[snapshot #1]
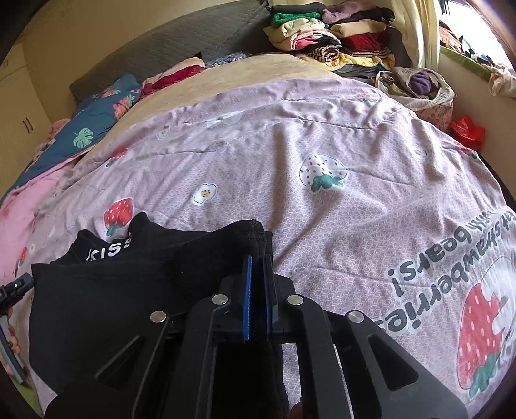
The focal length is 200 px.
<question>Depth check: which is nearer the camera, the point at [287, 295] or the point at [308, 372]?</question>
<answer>The point at [308, 372].</answer>
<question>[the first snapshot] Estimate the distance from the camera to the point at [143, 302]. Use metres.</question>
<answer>0.135 m.</answer>
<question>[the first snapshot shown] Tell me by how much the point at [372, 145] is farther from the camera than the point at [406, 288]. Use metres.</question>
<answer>0.111 m.</answer>
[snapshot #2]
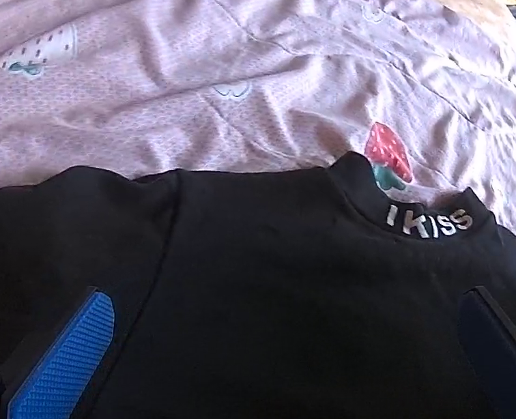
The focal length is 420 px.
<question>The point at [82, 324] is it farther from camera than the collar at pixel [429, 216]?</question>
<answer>Nope.</answer>
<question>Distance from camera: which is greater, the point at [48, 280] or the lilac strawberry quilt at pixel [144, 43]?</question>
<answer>The lilac strawberry quilt at pixel [144, 43].</answer>
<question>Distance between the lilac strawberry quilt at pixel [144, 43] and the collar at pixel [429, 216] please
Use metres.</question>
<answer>0.257 m.</answer>
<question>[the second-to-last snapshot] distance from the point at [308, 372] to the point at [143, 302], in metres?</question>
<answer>0.147 m.</answer>
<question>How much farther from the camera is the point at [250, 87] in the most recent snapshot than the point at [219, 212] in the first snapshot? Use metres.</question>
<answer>0.107 m.</answer>
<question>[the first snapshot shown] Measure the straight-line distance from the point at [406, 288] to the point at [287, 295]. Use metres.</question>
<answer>0.107 m.</answer>
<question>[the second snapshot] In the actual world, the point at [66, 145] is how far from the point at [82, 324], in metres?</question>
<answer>0.173 m.</answer>
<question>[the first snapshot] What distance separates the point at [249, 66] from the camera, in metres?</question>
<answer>0.847 m.</answer>
